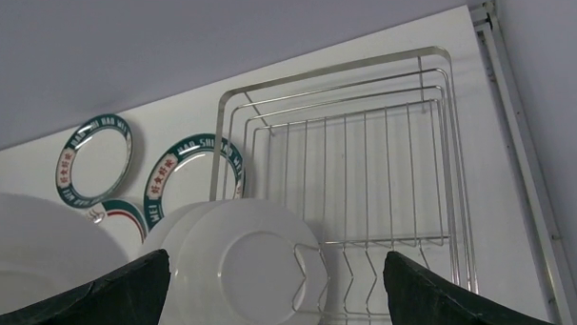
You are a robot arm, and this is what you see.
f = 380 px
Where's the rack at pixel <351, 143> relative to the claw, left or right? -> Right
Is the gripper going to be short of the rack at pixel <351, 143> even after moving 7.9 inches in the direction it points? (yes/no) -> Yes
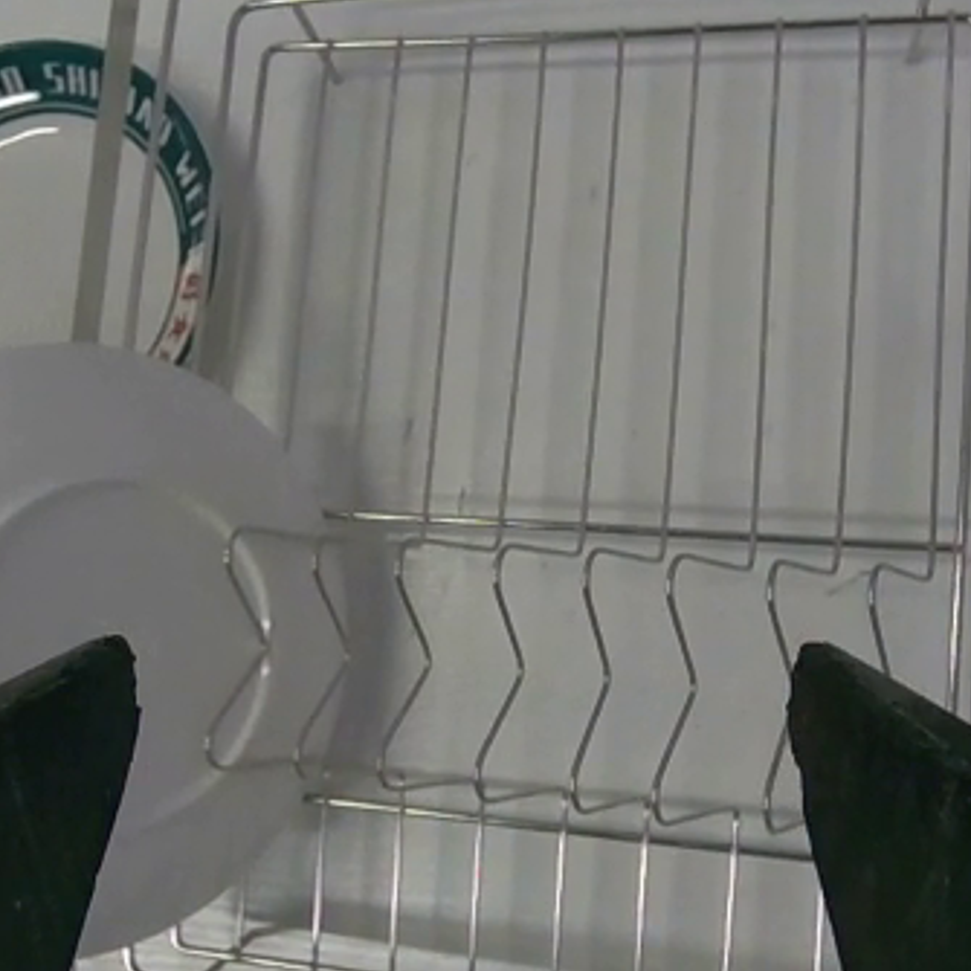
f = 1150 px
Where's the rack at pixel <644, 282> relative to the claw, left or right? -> Right
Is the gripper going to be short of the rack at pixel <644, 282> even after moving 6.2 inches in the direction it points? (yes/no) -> Yes
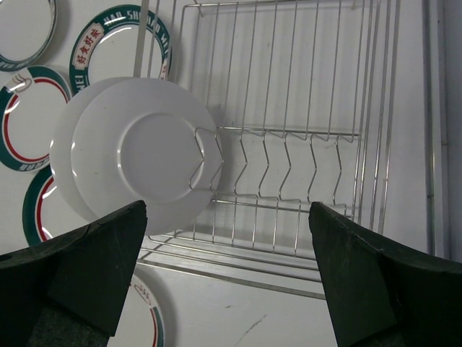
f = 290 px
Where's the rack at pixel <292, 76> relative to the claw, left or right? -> Right
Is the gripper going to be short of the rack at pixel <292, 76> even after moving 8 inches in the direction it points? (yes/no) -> Yes
